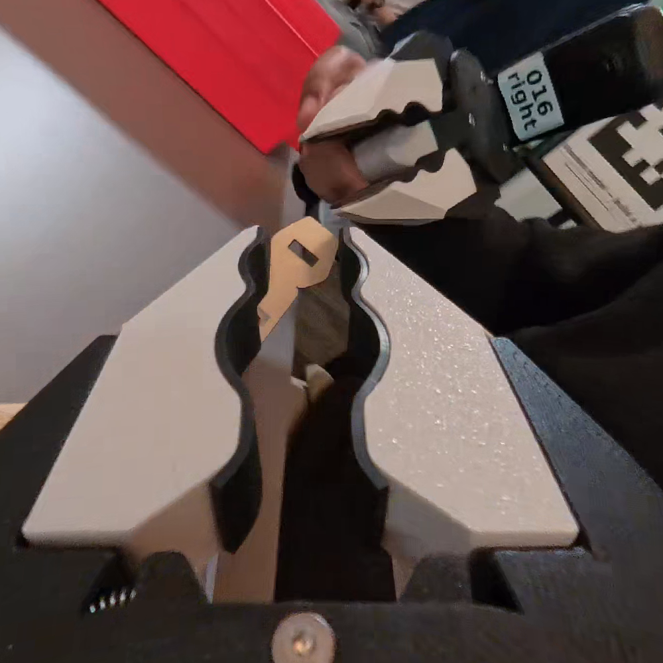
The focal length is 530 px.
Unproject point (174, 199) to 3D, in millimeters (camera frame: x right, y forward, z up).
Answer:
(-106, 346, 91)

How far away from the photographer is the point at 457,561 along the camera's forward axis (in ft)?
0.21

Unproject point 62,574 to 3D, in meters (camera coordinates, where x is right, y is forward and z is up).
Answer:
(-0.030, 0.062, -0.027)

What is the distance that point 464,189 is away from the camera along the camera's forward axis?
0.25m

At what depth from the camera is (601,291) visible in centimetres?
41.0

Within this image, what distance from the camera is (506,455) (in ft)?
0.25

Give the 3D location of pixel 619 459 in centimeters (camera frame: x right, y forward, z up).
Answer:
(3.9, 7.7, -1.7)

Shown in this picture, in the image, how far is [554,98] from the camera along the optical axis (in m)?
0.27

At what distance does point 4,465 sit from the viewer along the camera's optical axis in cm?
7.2

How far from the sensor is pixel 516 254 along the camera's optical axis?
17.24 inches

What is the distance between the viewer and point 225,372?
0.09 metres

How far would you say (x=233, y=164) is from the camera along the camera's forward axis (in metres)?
0.44
